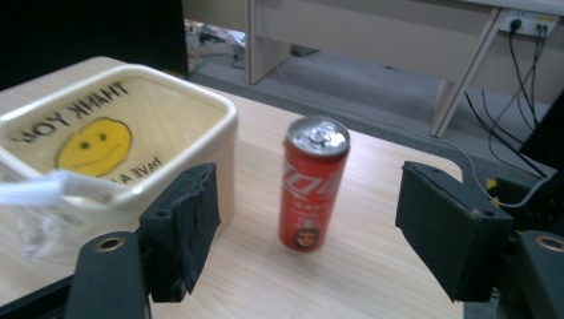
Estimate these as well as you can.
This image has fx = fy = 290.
Prompt: check: width of the red soda can at (314,182) < 0.04 meters?
Response: no

Prompt: what is distance of the cream square tub at (220,133) to the camera
[meters]
Response: 0.24

Prompt: Straight-line distance, the cream square tub at (220,133) to the red soda can at (314,182), in meters?
Response: 0.09

Prompt: Please compare the red soda can at (314,182) and the light wooden table at (371,273) and say which is nearer to the camera.
Response: red soda can

